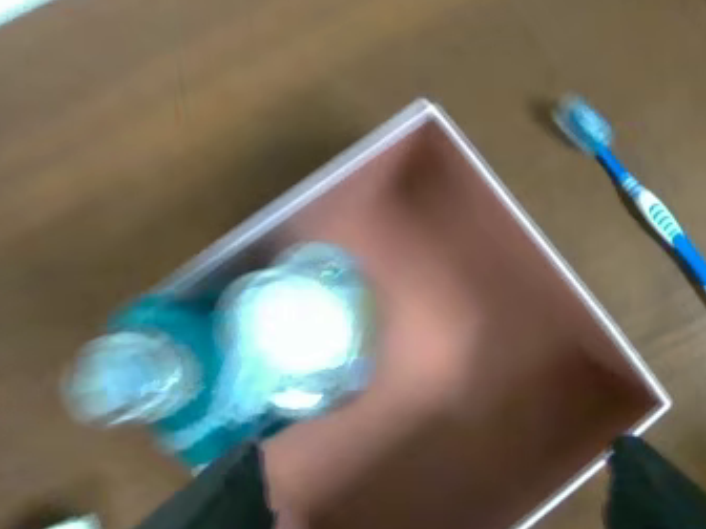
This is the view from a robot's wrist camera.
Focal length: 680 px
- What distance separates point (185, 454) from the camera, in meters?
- The camera is 0.301m from point (185, 454).
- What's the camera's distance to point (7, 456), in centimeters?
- Close to 44.3cm.
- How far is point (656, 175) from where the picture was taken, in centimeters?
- I'd say 41.2cm.
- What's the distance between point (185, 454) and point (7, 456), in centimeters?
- Roughly 20.0cm.
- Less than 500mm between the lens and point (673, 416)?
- Yes.
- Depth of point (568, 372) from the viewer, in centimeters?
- 40.1cm, roughly.
